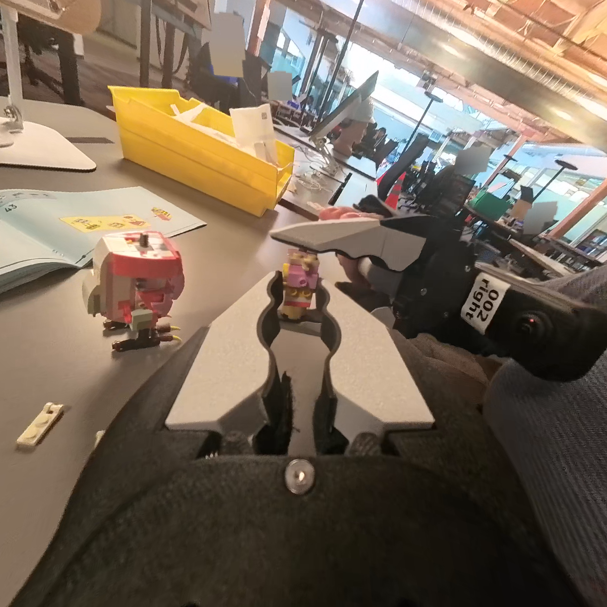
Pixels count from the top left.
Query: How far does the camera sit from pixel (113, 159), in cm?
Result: Approx. 44.0 cm
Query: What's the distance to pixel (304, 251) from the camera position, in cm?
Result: Approx. 14.4 cm
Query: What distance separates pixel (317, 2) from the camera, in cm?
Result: Approx. 473.2 cm
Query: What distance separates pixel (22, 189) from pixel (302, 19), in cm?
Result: Approx. 715.1 cm
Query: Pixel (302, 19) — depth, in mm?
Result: Approx. 4963 mm
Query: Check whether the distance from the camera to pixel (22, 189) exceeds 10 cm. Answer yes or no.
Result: Yes
